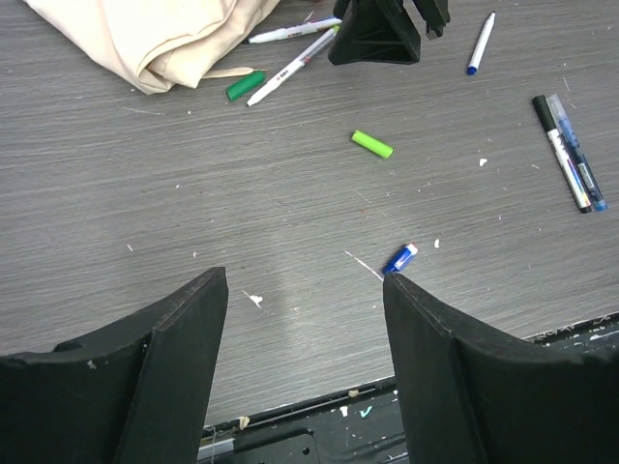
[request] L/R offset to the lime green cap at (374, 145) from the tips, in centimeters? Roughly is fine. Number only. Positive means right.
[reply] 7
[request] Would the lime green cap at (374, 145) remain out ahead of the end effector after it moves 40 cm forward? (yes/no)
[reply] no
